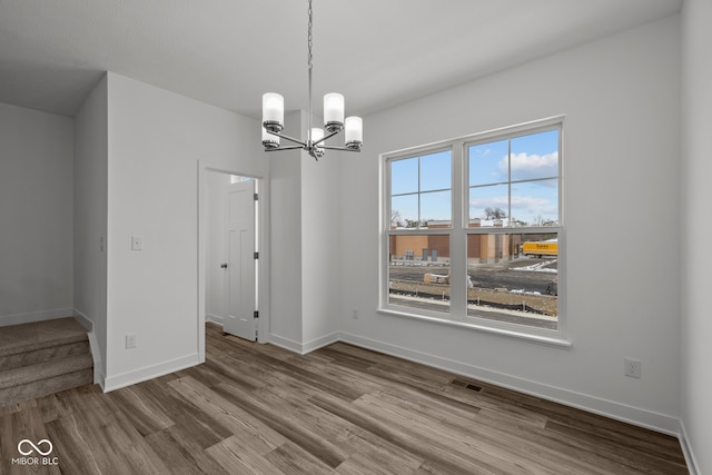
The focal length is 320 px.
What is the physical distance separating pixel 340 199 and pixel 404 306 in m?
1.54

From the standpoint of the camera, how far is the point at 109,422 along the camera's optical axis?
7.64 feet

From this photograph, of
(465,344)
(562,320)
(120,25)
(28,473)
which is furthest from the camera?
(465,344)

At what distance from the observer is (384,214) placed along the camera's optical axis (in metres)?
3.85

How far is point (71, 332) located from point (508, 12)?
187 inches

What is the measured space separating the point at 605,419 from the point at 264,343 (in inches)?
134

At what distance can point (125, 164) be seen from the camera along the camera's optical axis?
116 inches

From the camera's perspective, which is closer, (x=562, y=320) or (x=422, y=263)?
(x=562, y=320)

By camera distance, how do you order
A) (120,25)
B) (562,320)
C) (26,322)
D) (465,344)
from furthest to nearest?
(26,322) > (465,344) > (562,320) > (120,25)

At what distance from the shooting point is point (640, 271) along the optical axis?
90.0 inches

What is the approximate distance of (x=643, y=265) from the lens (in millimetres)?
2273

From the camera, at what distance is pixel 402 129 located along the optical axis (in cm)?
358

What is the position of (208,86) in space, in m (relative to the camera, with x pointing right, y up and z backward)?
(-1.43, 1.47, -3.15)

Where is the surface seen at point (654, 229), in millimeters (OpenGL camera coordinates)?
(2059, 54, -2234)

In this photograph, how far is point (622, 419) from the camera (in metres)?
2.33

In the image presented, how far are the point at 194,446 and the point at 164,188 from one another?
7.54 feet

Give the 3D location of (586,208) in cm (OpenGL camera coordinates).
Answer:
(178, 22, -249)

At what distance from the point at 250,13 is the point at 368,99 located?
5.19 feet

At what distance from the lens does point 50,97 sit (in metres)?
3.39

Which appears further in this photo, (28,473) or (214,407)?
(214,407)

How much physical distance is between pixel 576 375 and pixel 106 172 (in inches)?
168

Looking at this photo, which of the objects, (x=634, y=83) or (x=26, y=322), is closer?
(x=634, y=83)

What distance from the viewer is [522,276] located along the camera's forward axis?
2.89 metres
